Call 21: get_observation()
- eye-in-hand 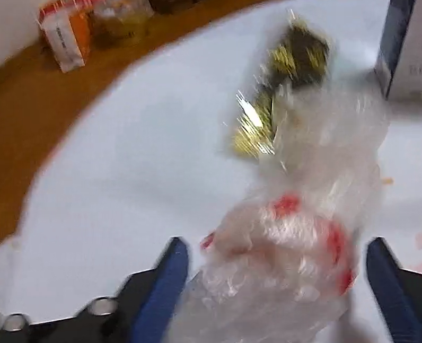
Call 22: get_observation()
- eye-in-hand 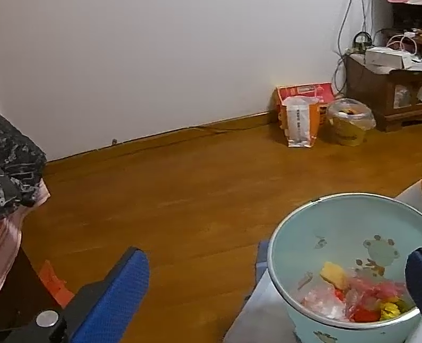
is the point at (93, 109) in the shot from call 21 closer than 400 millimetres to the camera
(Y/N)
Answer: Y
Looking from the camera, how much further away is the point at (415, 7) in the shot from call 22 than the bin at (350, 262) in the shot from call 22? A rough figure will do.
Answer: approximately 1186 millimetres
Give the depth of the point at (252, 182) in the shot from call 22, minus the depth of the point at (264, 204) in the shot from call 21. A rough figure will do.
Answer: 1487 millimetres
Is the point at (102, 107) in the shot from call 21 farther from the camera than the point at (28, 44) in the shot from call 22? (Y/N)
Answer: N
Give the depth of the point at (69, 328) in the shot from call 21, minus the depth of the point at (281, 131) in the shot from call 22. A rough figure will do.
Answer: -1930 millimetres
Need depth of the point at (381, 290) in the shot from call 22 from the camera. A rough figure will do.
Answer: approximately 379 millimetres
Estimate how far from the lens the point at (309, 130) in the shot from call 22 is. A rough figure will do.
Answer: approximately 1742 millimetres
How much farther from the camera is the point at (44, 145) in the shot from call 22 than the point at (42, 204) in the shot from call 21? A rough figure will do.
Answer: 1860 millimetres
